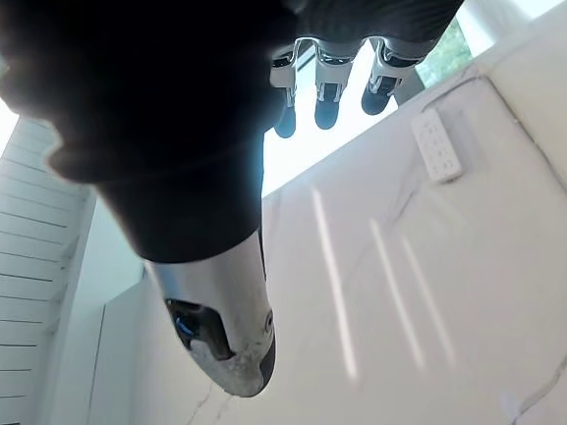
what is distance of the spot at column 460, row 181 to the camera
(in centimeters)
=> Roughly 71.2 cm.
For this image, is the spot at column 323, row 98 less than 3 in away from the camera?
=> No
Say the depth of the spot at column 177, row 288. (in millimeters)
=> About 60 mm from the camera.
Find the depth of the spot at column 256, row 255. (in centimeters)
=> 6.3 cm from the camera.
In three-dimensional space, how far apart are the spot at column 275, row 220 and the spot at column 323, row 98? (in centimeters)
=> Straight line: 104.3 cm.
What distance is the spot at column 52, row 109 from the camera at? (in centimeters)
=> Roughly 4.4 cm.
